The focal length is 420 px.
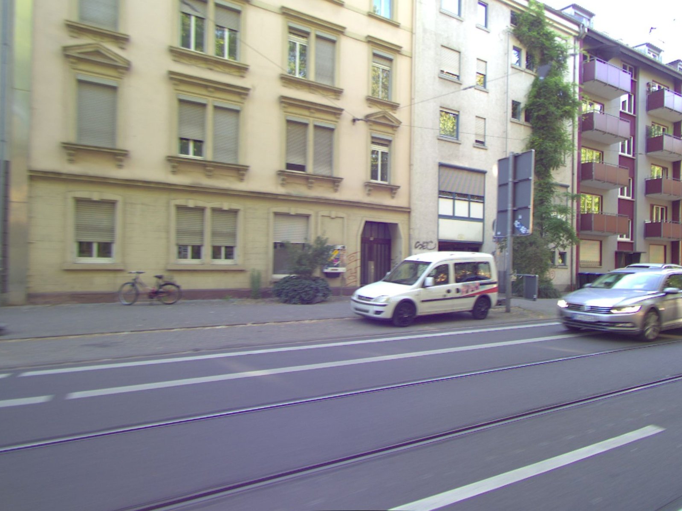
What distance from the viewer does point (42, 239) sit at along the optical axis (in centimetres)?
1239

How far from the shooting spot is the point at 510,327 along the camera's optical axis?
9.55m

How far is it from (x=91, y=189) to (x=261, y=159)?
5.33 meters

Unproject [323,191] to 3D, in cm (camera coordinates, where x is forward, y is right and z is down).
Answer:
(1638, -66, -239)

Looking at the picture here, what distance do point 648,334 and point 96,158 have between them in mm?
15105

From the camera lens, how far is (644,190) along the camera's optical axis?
2753 cm

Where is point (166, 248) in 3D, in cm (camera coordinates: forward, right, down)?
(1382, -558, -20)

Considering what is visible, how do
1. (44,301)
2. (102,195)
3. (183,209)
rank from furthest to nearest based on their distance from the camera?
(183,209) > (102,195) > (44,301)

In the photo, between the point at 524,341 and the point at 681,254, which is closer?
the point at 524,341

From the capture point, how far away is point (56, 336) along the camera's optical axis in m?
7.96

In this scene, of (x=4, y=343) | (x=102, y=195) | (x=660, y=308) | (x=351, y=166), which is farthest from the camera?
(x=351, y=166)

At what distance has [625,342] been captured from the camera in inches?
308

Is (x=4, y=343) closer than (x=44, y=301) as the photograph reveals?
Yes

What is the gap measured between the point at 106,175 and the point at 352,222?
852cm

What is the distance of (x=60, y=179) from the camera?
41.3 feet

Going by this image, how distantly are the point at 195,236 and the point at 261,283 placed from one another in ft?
8.81

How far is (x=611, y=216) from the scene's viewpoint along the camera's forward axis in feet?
79.8

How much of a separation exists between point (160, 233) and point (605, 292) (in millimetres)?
12628

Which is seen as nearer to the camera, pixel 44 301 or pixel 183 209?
pixel 44 301

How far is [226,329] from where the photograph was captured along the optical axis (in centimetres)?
896

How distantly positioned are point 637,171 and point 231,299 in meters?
28.5

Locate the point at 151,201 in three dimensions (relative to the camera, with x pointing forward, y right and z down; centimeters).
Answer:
(1365, -598, -164)

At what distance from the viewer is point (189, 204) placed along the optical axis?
14325 mm
